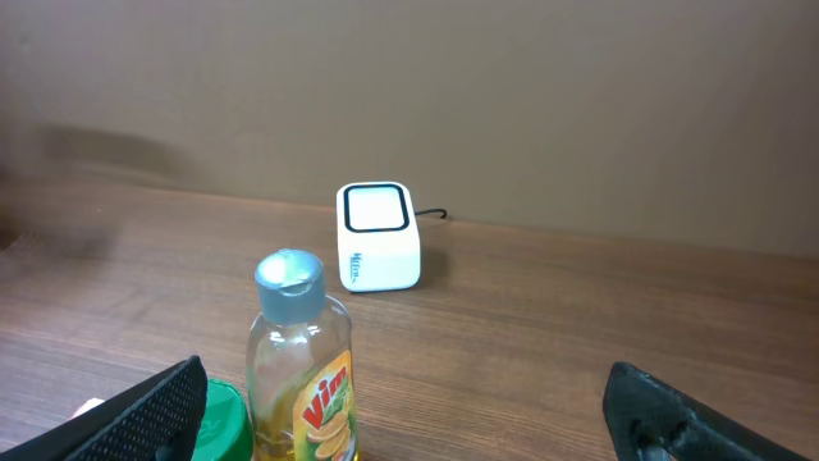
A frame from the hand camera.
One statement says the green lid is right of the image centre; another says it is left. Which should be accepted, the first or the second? the second
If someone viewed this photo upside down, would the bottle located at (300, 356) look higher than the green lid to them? no
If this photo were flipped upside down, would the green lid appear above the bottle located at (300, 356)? yes
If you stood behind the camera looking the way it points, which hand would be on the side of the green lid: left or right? left
